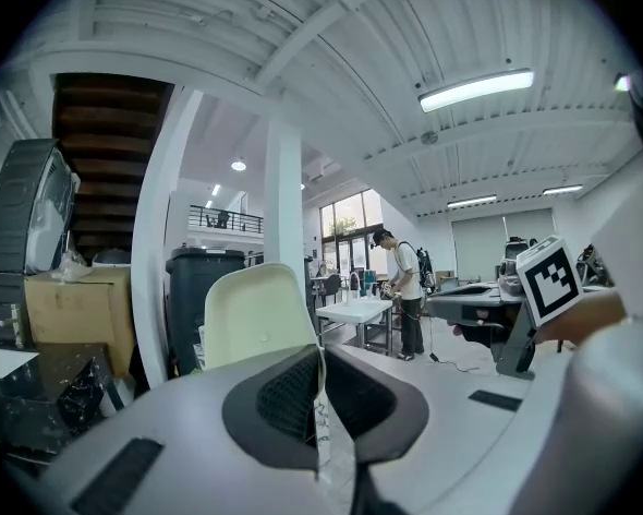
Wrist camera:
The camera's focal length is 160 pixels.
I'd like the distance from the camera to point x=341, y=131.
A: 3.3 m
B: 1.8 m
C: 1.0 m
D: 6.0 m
B: 1.8 m
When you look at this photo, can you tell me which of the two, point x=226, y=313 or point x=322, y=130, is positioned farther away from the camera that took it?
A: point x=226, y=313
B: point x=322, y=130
B: point x=322, y=130
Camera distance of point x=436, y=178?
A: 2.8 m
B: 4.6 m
A: 2.8 m
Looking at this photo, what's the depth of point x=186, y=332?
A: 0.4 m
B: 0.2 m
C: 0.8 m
C: 0.8 m
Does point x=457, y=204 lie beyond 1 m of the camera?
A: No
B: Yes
B: Yes
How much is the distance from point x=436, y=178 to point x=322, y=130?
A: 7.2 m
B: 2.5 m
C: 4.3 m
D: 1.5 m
B: 2.5 m
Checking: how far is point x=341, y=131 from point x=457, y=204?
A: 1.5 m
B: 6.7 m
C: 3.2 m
C: 3.2 m
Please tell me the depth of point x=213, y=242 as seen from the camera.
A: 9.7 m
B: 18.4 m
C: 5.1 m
C: 5.1 m
